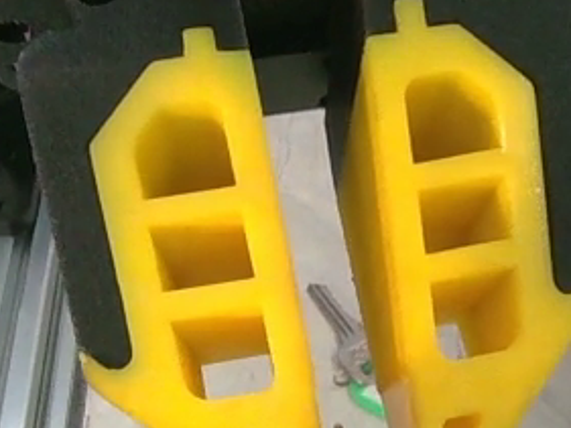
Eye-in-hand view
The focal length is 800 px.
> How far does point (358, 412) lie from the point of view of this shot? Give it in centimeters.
30.9 centimeters
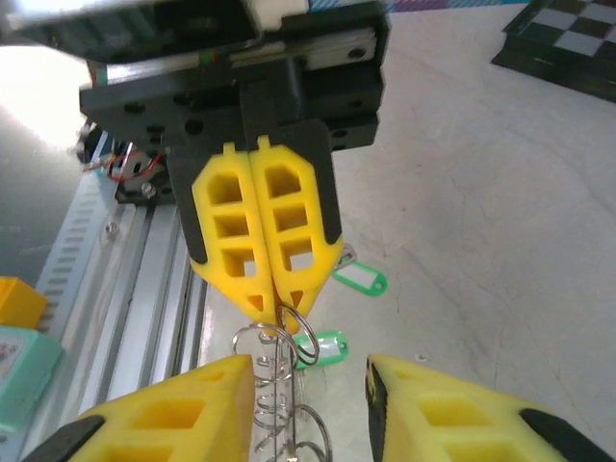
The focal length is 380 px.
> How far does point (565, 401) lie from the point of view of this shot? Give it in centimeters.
24.9 centimeters
